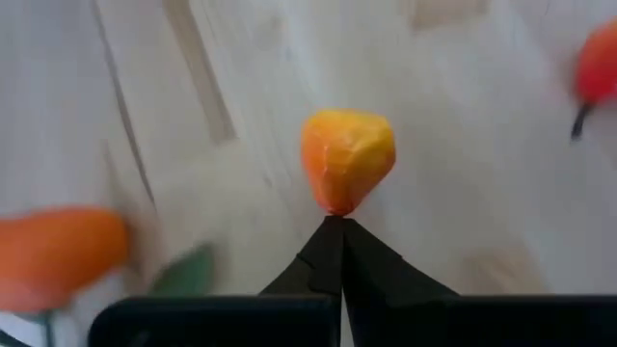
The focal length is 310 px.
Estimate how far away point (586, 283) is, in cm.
11.1
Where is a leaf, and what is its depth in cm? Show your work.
Location: (185, 279)
Opposite edges: (162, 270), (212, 270)
Apparent size = 212 - 162 = 50 px
Real size ≈ 2.0 cm
Depth = focal length * real size / apparent size = 310 * 2.0 / 50 = 12.4 cm
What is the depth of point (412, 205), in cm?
12.1
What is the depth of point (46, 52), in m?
0.150
